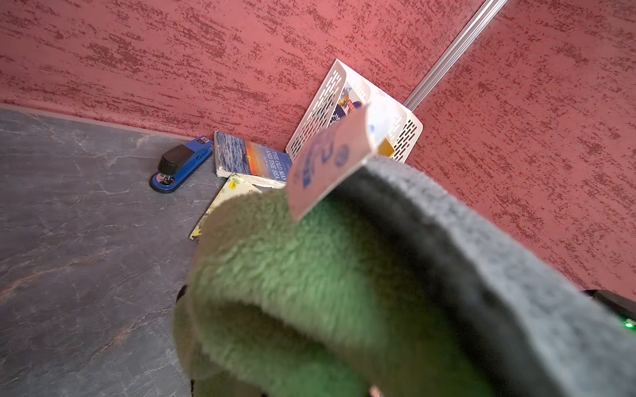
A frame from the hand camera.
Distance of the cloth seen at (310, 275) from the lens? 5.5 centimetres
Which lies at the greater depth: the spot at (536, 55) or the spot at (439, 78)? the spot at (439, 78)
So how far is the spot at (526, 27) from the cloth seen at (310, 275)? 88.1 centimetres
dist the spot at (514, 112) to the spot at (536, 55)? 13.4 centimetres
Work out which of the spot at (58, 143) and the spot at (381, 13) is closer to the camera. the spot at (58, 143)
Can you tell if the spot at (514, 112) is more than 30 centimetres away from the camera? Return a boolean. true
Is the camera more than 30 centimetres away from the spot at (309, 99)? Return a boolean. true
